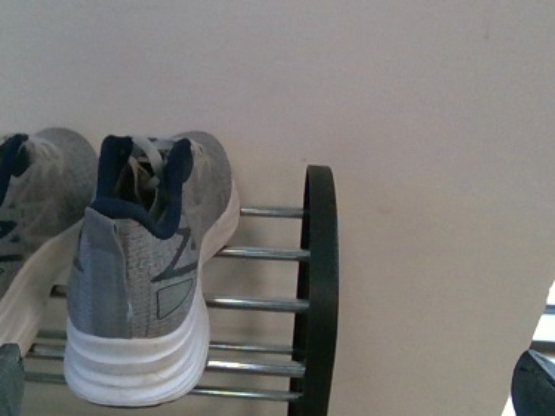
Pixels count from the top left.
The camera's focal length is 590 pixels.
What forward advance puts the fingertips level with the sneakers at (139, 273)? No need to be exact. Spell it out.
one hundred seventy-nine millimetres
What lateral correction lines the TCP up with the sneakers at (139, 273)? No need to be exact. Spell it out.
left: fifty millimetres
